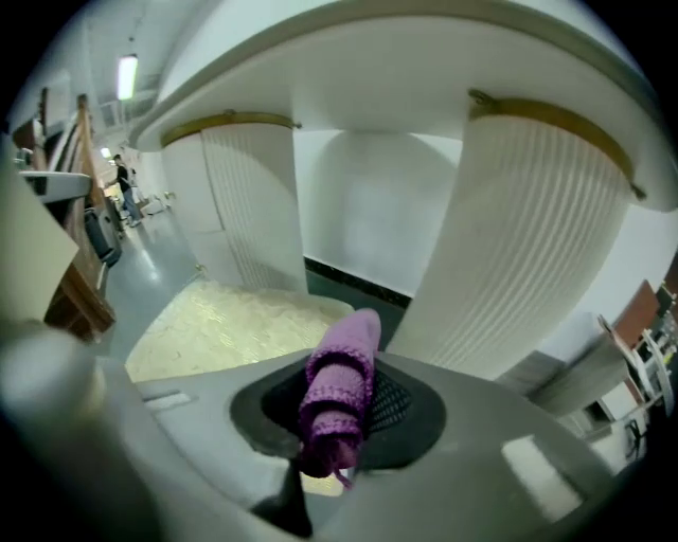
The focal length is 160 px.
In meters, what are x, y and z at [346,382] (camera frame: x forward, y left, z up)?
(0.067, -0.004, -0.054)

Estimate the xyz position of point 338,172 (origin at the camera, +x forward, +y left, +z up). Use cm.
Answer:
(59.9, 0.1, 40.3)

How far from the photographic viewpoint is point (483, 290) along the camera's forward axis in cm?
16.5

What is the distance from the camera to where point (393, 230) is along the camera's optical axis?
24.59 inches

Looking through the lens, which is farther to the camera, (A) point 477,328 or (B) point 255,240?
(B) point 255,240

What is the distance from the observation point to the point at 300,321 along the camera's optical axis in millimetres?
210

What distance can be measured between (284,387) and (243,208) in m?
0.392

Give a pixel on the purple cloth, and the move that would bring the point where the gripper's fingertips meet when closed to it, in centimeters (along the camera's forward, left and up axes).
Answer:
(339, 390), offset (-4.5, -0.7, -0.1)

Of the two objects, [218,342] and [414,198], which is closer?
[218,342]

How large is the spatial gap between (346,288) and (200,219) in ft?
2.394

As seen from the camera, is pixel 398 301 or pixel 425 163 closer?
pixel 425 163

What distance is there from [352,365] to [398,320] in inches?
29.09

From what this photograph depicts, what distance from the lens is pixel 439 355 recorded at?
0.256 m

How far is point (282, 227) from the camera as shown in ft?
1.436

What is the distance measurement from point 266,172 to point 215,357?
15.01 inches

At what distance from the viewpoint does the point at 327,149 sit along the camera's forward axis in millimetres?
564

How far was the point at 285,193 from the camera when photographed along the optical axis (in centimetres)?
40.6

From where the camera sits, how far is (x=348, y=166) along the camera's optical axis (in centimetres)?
57.0
